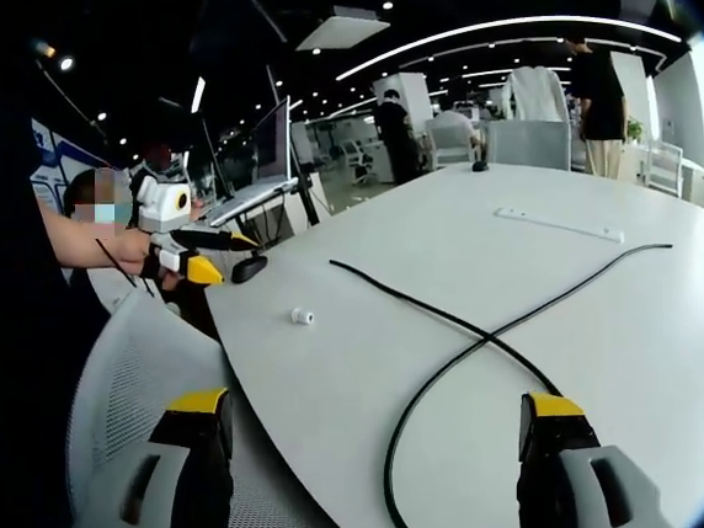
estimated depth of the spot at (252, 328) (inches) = 15.3
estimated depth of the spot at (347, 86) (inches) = 199.1
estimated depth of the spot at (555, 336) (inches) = 8.4
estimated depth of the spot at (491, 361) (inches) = 8.8
